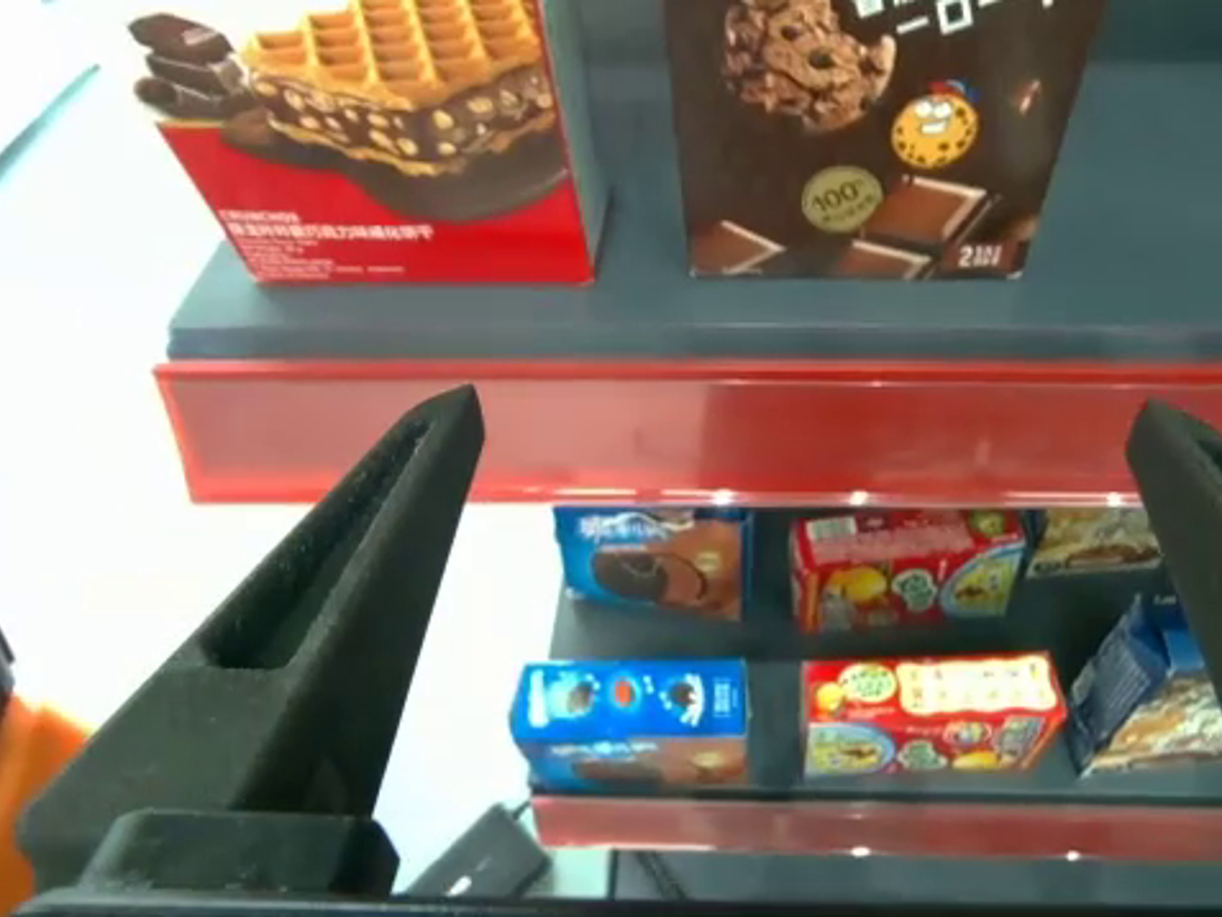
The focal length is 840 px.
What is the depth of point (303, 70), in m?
0.16
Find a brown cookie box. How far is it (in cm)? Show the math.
Pixel: (879, 129)
Opposite edges: (677, 140), (1061, 140)
Size in pixels = 1061 - 677 = 384 px
Real size ≈ 8.2 cm
Distance from the camera = focal length * real size / size in pixels = 840 * 8.2 / 384 = 17.9 cm
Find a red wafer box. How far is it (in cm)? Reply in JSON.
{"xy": [367, 129], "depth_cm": 17.5}
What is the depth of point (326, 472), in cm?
21.2
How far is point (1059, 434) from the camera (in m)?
0.20
